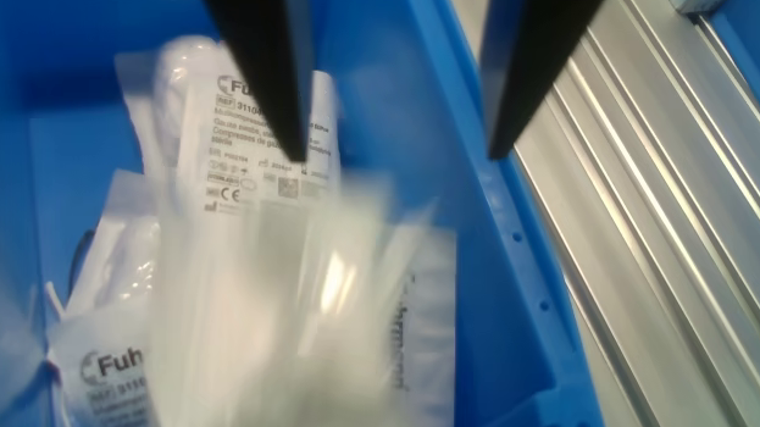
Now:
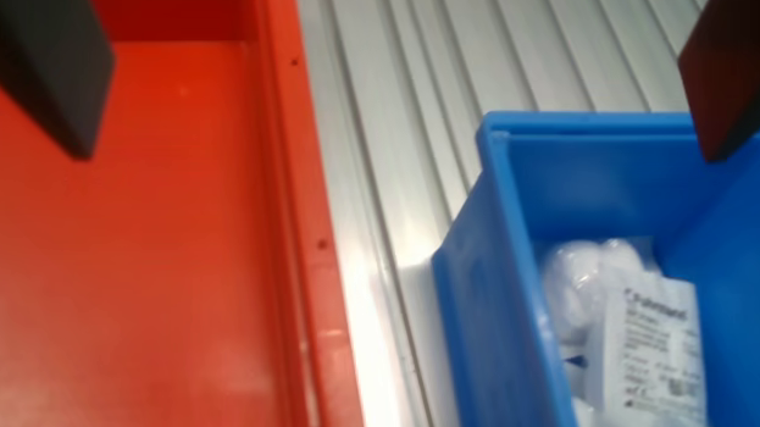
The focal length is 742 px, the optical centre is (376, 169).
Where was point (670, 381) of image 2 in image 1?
[280, 181]
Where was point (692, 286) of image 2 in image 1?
[328, 75]
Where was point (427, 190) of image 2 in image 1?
hidden
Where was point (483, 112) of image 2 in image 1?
out of view
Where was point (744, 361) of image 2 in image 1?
[371, 147]
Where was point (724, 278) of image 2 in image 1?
[350, 56]
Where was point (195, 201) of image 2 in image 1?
out of view
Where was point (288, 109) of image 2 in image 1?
out of view
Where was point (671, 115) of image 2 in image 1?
out of view
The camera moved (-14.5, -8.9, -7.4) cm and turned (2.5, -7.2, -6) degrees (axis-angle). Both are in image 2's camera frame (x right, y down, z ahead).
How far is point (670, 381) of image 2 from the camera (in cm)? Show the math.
Match in image 1: (280, 181)
Lens distortion: small
Without the rotation = (280, 181) rotated by (-2.5, 7.2, 6) degrees = (371, 208)
Disparity in x = 371 − 670 = -299 px
Pixels from centre = 371 − 376 = -5 px
Depth = (focal length × move right − pixels from centre × move ahead) ÷ disparity = (742 × (-14.5) − (-5) × (-7.4)) ÷ (-299) = (-10759 − 37) ÷ (-299) = -10796 ÷ (-299) = 36.1 cm
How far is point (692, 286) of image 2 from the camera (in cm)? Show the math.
Match in image 1: (328, 75)
Lens distortion: small
Without the rotation = (328, 75) rotated by (-2.5, 7.2, 6) degrees = (430, 108)
Disparity in x = 430 − 692 = -262 px
Pixels from centre = 430 − 376 = 54 px
Depth = (focal length × move right − pixels from centre × move ahead) ÷ disparity = (742 × (-14.5) − 54 × (-7.4)) ÷ (-262) = (-10759 − (-399.6)) ÷ (-262) = -10359.4 ÷ (-262) = 39.5 cm
